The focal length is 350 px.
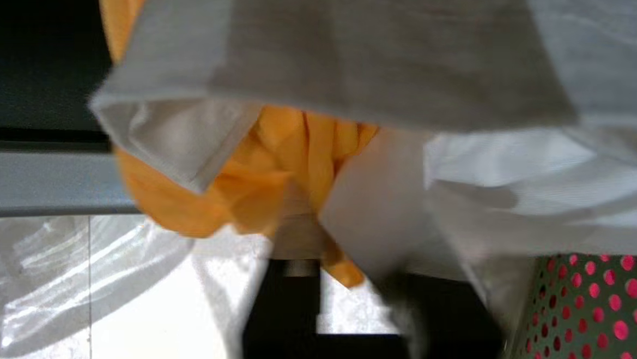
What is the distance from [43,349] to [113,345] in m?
0.109

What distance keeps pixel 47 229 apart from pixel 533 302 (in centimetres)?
69.3

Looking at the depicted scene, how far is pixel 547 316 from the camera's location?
0.415 metres

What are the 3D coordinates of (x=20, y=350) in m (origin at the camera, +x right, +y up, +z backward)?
(-0.455, -0.262, -0.538)

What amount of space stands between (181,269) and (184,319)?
2.98 inches

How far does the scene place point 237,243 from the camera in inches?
19.92

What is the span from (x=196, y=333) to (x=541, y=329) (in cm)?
46.3

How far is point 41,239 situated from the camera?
525 mm

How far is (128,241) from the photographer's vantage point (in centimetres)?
51.7

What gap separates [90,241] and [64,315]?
124 mm

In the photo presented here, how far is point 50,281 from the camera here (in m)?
0.530

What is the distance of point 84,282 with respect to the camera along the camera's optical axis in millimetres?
527

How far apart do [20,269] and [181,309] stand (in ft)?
0.830

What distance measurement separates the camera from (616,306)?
0.314m

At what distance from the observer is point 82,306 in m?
0.530

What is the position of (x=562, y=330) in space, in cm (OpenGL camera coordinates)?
(26.7, -16.5, -38.1)

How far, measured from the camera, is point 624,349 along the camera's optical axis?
0.294 meters

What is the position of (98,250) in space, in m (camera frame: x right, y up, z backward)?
(-0.326, -0.105, -0.521)
